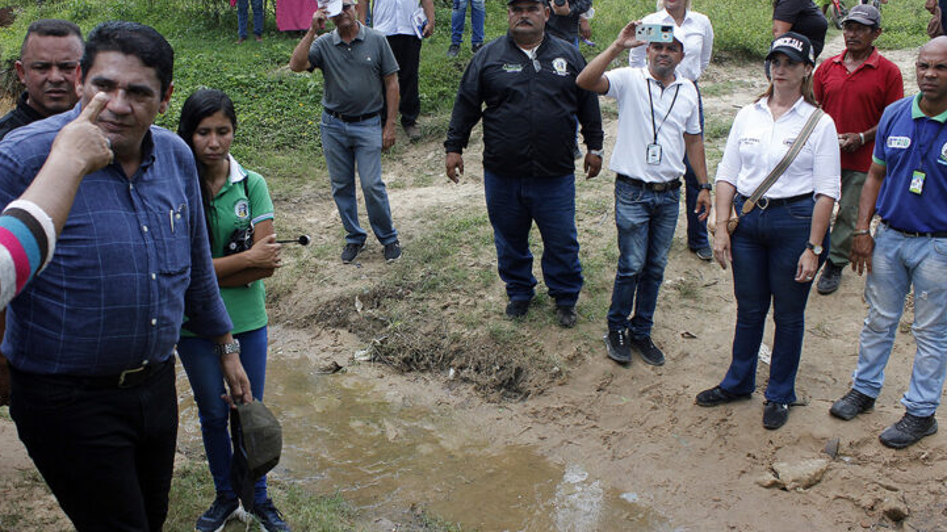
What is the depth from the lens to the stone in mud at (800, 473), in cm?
422.3
